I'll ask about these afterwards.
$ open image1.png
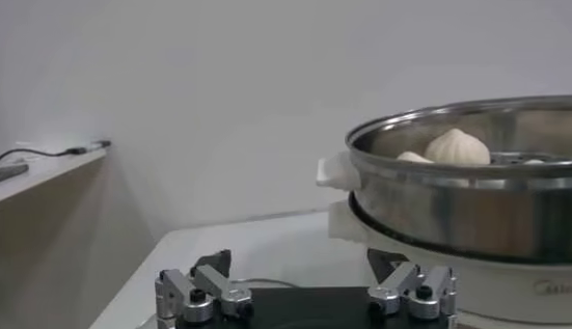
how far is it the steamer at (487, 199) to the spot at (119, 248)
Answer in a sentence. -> The spot at (119, 248) lies at a distance from the steamer at (487, 199) of about 77.7 centimeters.
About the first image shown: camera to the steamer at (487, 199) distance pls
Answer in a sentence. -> The estimated depth of the steamer at (487, 199) from the camera is 23.1 centimeters.
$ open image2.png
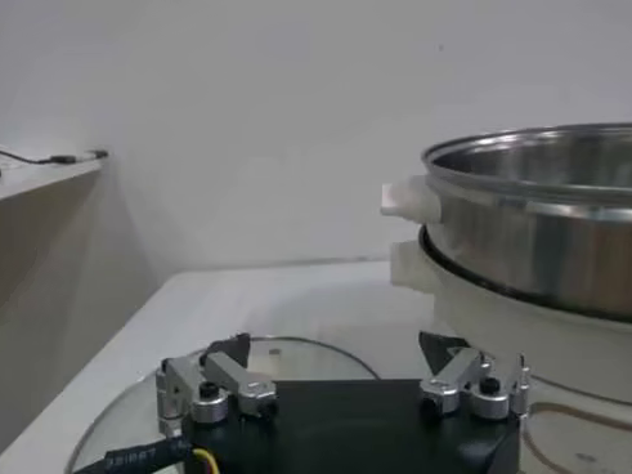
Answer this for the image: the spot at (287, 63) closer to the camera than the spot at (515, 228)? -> No.
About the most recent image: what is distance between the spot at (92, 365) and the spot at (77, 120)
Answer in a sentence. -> The straight-line distance between the spot at (92, 365) and the spot at (77, 120) is 40.3 centimeters.
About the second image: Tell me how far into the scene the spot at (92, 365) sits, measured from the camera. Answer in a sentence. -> The image puts the spot at (92, 365) at a depth of 49.1 centimeters.
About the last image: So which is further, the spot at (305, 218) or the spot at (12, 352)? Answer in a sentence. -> Out of the spot at (305, 218) and the spot at (12, 352), the one further from the camera is the spot at (12, 352).
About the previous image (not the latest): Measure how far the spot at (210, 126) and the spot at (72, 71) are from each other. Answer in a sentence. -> The real-world distance between the spot at (210, 126) and the spot at (72, 71) is approximately 29.5 centimeters.
